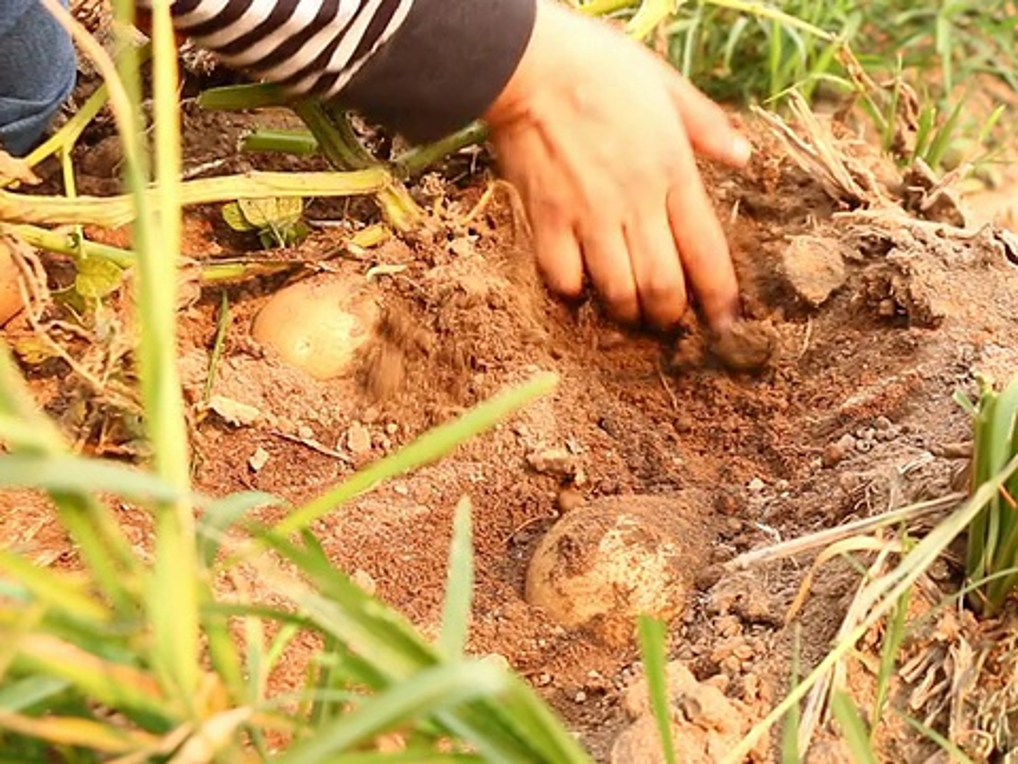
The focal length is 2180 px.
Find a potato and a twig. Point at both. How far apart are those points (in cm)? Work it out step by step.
Potato: pixel (618, 565), depth: about 106.2 cm
Twig: pixel (838, 533), depth: about 100.3 cm
Gap in the image plane: about 10.4 cm
Depth gap = 106.2 - 100.3 = 5.9 cm
Total distance = sqrt(gap in the image plane^2 + depth gap^2) = sqrt(10.4^2 + 5.9^2) = 12.0 cm
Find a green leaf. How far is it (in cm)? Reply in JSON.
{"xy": [459, 582], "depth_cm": 80.3}
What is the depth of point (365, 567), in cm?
109.8
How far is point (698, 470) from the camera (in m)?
1.175
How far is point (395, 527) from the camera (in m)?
1.123
